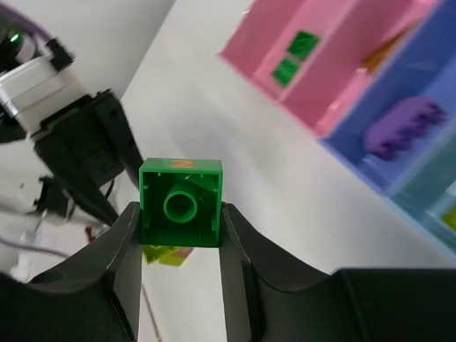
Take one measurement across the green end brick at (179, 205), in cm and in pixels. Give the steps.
Physical size: about 3.4 cm
Opposite edges: (179, 245), (181, 159)
Apparent size = sqrt((181 - 179)^2 + (245 - 159)^2) = 86 px
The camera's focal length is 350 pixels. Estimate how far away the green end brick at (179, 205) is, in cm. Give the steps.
Distance = focal length * physical size / apparent size = 350 * 3.4 / 86 = 13.8 cm
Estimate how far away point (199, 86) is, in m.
0.622
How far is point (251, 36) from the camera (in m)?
0.473
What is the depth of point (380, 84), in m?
0.290
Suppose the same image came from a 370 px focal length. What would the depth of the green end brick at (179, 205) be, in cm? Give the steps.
Distance = focal length * physical size / apparent size = 370 * 3.4 / 86 = 14.6 cm
